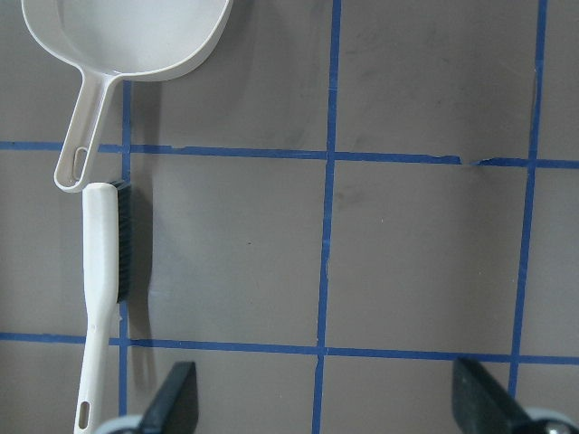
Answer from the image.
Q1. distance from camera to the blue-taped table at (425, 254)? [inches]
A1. Close to 19.8 in.

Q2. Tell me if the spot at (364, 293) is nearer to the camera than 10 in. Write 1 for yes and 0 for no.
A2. 0

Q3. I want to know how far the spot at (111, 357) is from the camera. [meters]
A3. Close to 0.520 m.

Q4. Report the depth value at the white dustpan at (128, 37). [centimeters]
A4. The camera is 48.9 cm from the white dustpan at (128, 37).

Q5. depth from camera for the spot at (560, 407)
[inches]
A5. Somewhere near 20.2 in.

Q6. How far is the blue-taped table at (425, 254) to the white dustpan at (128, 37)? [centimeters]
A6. Just about 43.6 cm.

